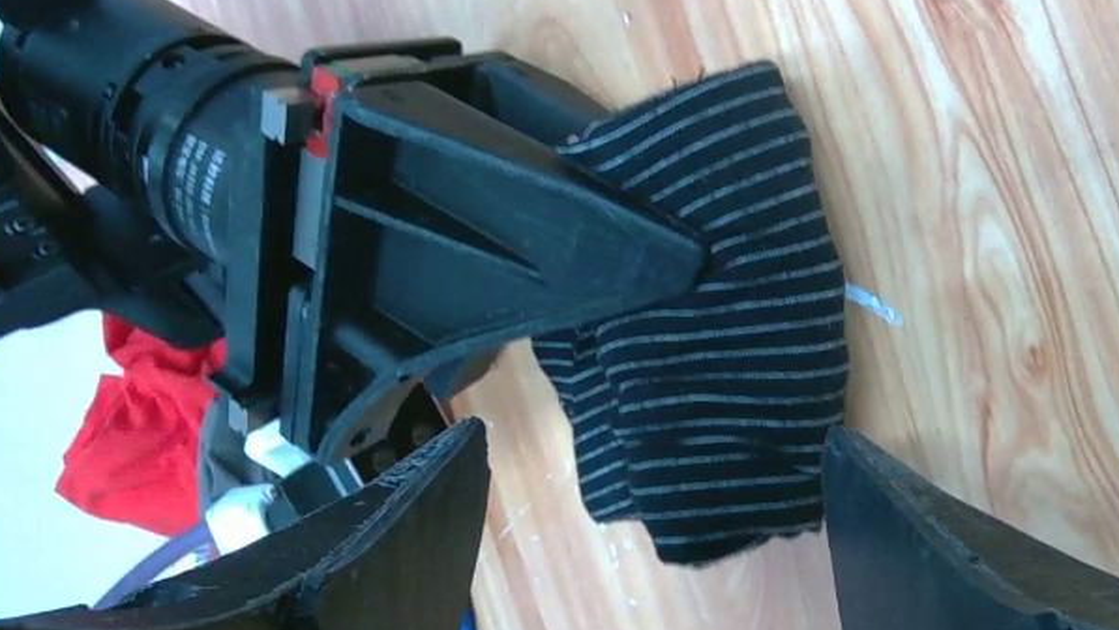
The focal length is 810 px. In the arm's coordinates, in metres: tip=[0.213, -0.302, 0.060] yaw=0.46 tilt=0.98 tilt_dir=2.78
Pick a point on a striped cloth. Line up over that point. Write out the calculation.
Striped cloth: pixel (700, 383)
Going straight down, the gripper lands at: (730, 415)
Offset right in the image ≈ -0.007 m
Offset up in the image ≈ 0.006 m
Image right, in the arm's axes = (cos(yaw), sin(yaw)) = (cos(0.46), sin(0.46)) = (0.896, 0.444)
Image up, in the arm's axes = (-sin(yaw), cos(yaw)) = (-0.444, 0.896)
Move = offset right × image right + offset up × image up = -0.007 × (0.896, 0.444) + 0.006 × (-0.444, 0.896) = (-0.009, 0.002) m
Target = tip + move = (0.213, -0.302) + (-0.009, 0.002) = (0.204, -0.300) m
Length of the move = √((-0.009)² + 0.002²) = 0.009 m
Already lined up (within 0.02 m)? 0.009 < 0.02, so yes
